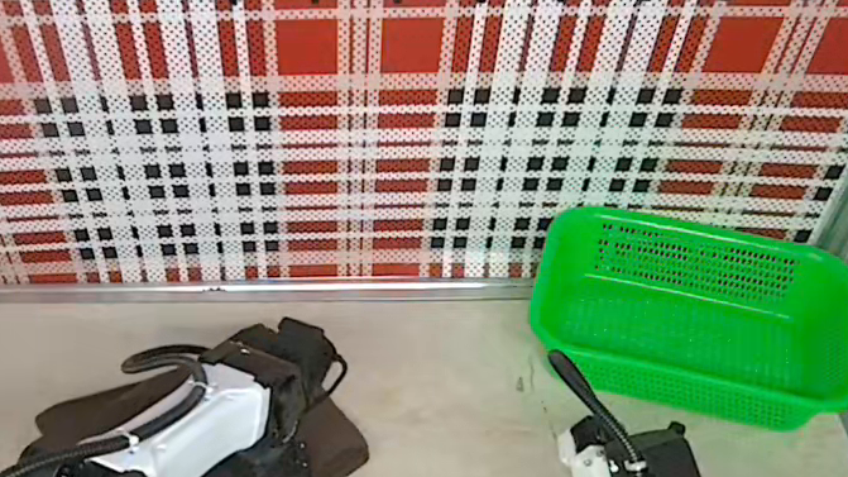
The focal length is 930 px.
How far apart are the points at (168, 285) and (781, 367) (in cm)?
81.2
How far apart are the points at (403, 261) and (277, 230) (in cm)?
18.3
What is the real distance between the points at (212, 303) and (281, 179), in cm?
21.6
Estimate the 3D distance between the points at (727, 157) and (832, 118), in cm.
11.9
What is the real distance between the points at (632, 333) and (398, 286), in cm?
31.9
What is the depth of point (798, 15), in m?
0.993
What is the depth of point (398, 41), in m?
1.024
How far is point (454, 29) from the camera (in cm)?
101.4
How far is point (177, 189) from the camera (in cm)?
118.8
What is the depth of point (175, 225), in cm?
124.0
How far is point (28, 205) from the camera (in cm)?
119.6
